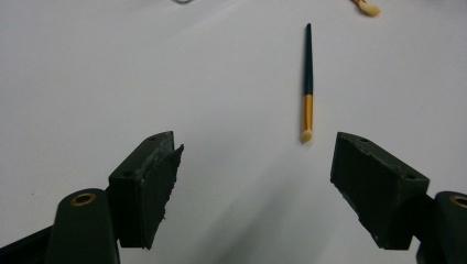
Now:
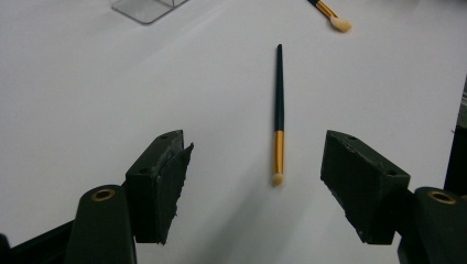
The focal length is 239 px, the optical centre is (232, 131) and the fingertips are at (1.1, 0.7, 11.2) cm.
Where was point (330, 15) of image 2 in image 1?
[359, 1]
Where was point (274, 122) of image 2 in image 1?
[303, 87]
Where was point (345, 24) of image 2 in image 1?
[374, 9]
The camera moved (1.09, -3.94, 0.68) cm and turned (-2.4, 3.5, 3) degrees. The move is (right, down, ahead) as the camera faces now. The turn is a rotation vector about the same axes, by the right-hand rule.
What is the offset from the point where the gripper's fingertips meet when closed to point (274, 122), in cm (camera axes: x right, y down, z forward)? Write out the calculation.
In image 1: (303, 87)
Lens distortion: small
Corrected for the turn = (303, 87) rotated by (2.4, -3.5, -3) degrees = (285, 74)
Disparity in y = 74 - 122 = -48 px
Pixels from centre = 74 - 131 = -57 px
Depth = (focal length * move down - pixels from centre * move ahead) / disparity = (239 * (-3.94) - (-57) * 0.68) / (-48) = (-941.66 - (-38.76)) / (-48) = -902.9 / (-48) = 18.8 cm
Right of the camera = (x - centre x) * depth / focal length = (274 - 232) * 18.8 / 239 = 3.3 cm
Down from the camera = (y - centre y) * depth / focal length = (122 - 131) * 18.8 / 239 = -0.7 cm
From the fingertips = (right, down, depth) - fingertips = (3.3, -0.7, 18.8) - (1.1, 0.7, 11.2) = (2.2, -1.4, 7.6) cm
Is that point where the fingertips would close? no
